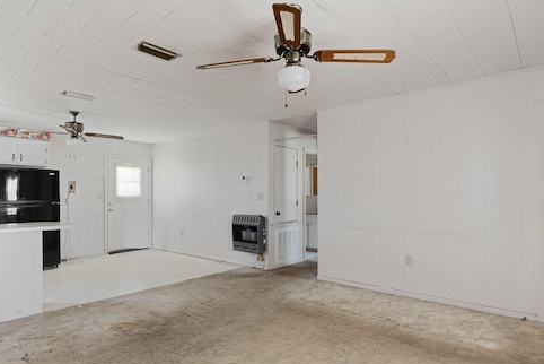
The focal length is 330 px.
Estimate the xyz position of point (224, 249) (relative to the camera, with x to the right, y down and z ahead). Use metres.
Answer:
(-0.93, 1.32, 6.48)

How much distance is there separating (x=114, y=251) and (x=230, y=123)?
4.08 m

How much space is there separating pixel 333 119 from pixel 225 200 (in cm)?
274

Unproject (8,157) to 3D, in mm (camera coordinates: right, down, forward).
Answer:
(-4510, -406, 5869)

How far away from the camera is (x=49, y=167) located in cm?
664

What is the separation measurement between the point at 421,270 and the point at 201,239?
445cm

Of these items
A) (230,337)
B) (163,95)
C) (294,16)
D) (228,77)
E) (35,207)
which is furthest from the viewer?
(35,207)

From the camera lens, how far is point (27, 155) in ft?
20.0

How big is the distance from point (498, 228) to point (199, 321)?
3.30 metres

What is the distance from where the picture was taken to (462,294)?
12.0ft

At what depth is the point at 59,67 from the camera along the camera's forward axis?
11.1 ft

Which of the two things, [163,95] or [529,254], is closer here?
[529,254]

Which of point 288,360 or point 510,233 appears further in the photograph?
point 510,233

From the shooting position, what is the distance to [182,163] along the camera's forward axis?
24.5ft

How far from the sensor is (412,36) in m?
2.71

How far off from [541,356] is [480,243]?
1.29 meters

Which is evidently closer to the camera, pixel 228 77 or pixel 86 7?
pixel 86 7

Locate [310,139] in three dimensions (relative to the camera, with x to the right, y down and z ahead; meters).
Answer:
(0.81, -0.86, 6.86)

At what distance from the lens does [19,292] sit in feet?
11.7

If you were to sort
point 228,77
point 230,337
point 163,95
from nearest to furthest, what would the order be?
point 230,337, point 228,77, point 163,95

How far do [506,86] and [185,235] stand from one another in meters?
6.22

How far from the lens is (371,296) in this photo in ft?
13.4

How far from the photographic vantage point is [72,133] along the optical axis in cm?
502
